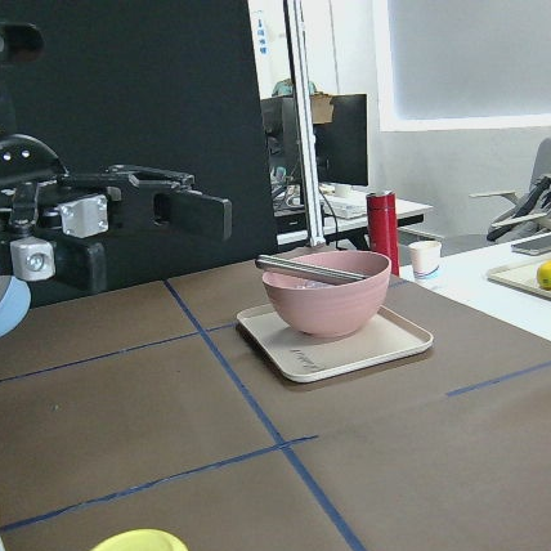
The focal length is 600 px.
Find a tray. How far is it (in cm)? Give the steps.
Position in the image: (389, 337)
Edge pixels: (257, 342), (427, 347)
Size in the image = sqrt((427 - 257)^2 + (347 - 342)^2) = 170 px
True size ≈ 25.7 cm
Distance = focal length * true size / size in the image = 600 * 25.7 / 170 = 90.7 cm
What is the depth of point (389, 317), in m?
0.932
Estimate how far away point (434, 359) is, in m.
0.789
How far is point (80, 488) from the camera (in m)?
0.628
